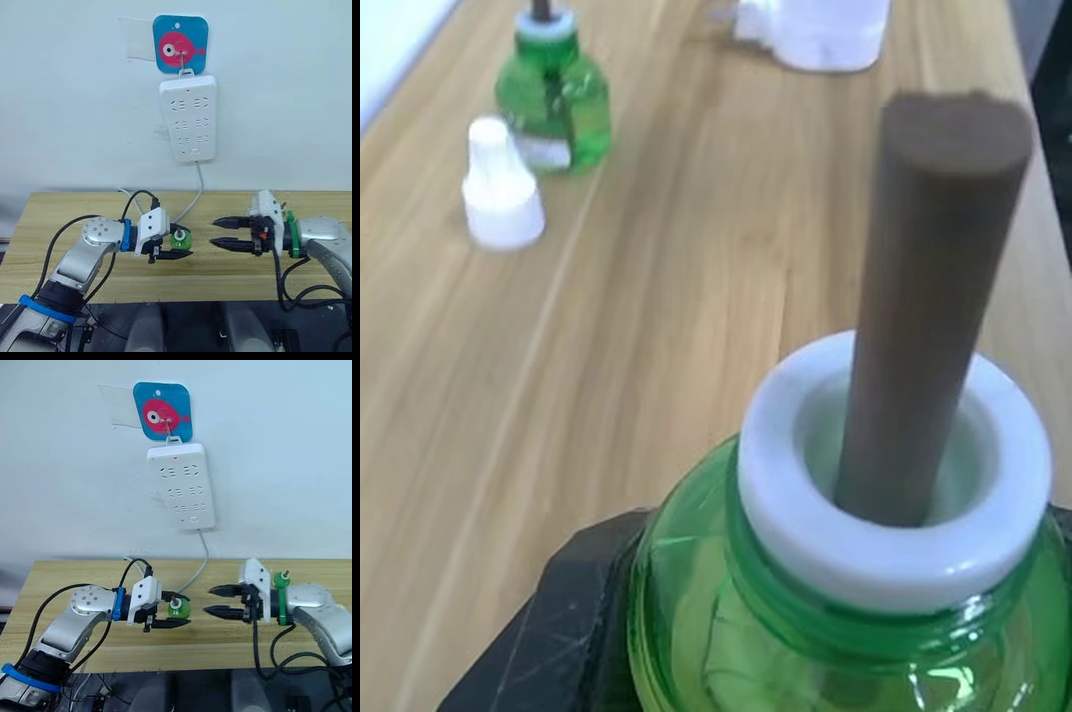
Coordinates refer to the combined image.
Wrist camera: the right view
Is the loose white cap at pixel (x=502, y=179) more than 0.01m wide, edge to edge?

yes

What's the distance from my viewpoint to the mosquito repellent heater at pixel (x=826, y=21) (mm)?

324

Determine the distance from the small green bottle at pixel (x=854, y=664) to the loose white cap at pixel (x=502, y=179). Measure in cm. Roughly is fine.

22

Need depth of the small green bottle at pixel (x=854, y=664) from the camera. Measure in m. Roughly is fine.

0.07

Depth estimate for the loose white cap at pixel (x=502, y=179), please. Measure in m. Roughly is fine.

0.24

